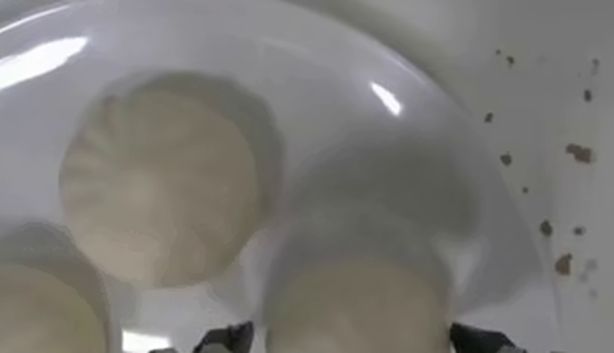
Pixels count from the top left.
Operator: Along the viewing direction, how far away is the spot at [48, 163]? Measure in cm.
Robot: The spot at [48, 163] appears at a camera distance of 22.7 cm.
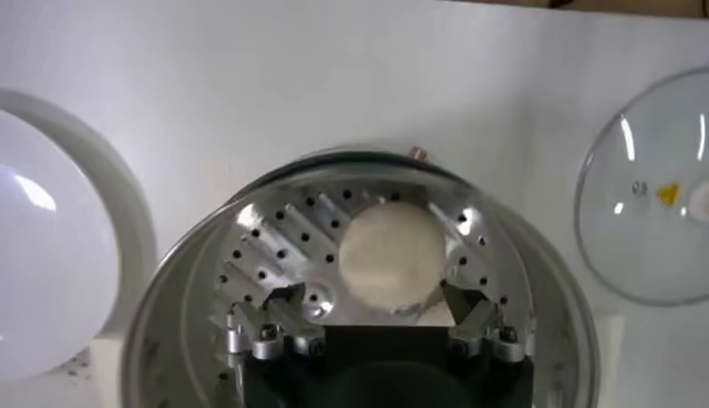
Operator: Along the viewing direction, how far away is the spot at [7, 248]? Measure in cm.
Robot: The spot at [7, 248] appears at a camera distance of 40.5 cm.
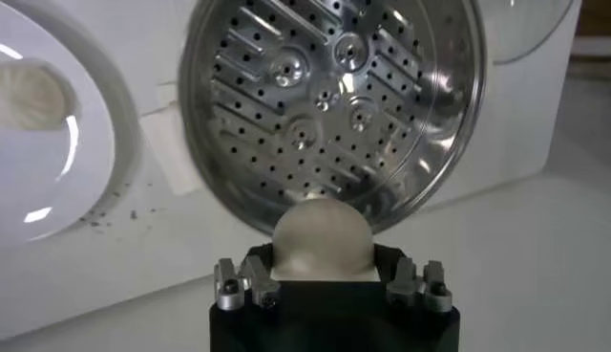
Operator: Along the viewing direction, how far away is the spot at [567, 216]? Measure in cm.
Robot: The spot at [567, 216] appears at a camera distance of 57.6 cm.
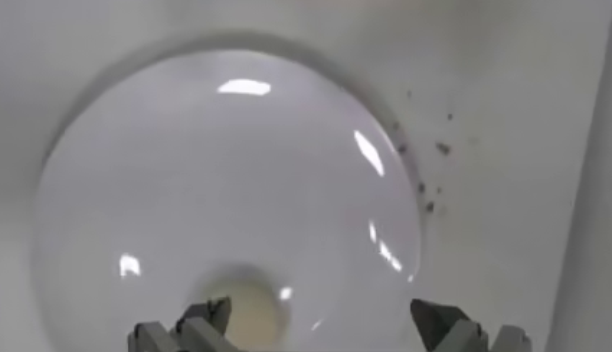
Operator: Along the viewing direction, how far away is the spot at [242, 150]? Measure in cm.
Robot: The spot at [242, 150] appears at a camera distance of 39.9 cm.
